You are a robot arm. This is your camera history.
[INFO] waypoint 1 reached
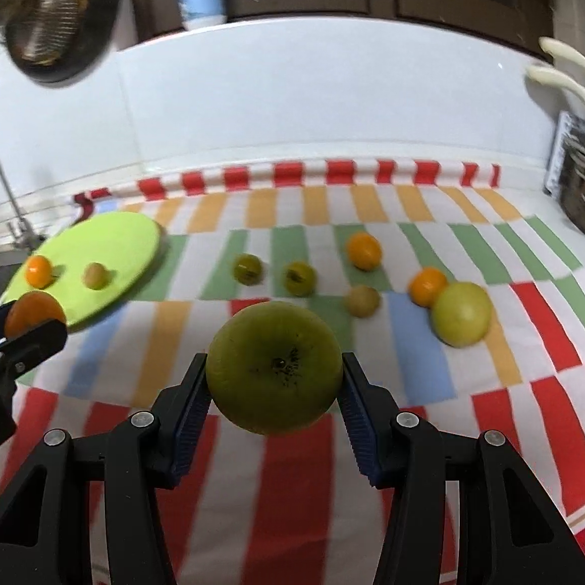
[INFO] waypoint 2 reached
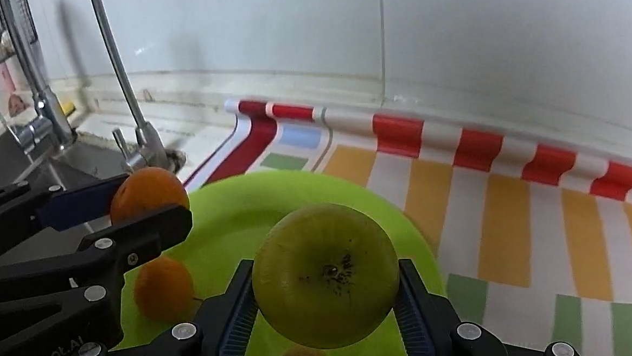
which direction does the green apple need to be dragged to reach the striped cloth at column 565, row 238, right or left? right
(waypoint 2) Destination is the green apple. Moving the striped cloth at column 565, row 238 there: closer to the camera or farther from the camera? closer
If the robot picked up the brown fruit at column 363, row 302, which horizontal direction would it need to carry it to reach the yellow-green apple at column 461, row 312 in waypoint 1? right
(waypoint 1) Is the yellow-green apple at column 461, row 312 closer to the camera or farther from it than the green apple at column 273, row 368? farther
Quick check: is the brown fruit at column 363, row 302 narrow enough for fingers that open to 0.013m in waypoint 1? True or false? false
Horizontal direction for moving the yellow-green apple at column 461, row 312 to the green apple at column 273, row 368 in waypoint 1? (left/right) left
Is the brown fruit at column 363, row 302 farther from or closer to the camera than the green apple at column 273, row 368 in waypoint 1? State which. farther
